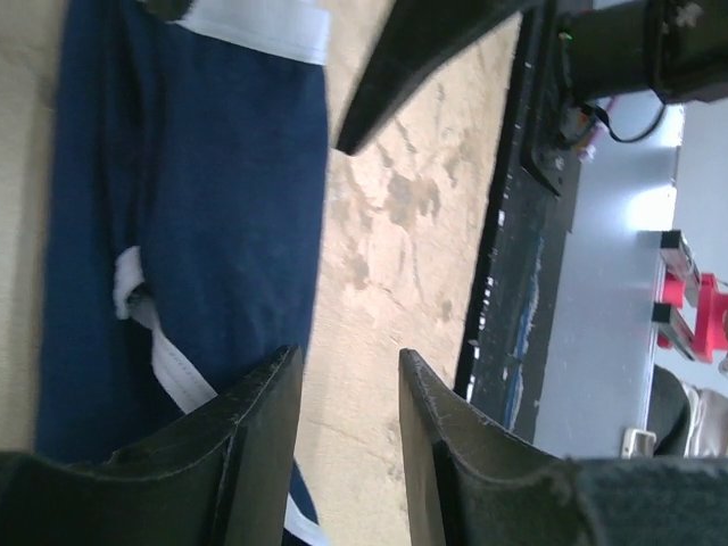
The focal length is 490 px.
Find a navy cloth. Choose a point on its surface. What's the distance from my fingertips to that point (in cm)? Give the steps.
Where the fingertips would meet: pixel (349, 356), depth ≈ 14.8 cm
Navy cloth: pixel (191, 152), depth ≈ 13.2 cm
Ahead = object depth − fingertip depth = 13.2 − 14.8 = -1.6 cm
Right of the fingertips ≈ -4.2 cm
Down from the fingertips ≈ -5.7 cm
Total distance = √(ahead² + right² + down²) = √((-1.6)² + (-4.2)² + (-5.7)²) = 7.3 cm
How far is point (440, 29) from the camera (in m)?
0.08
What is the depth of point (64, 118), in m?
0.12
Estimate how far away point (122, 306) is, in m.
0.13
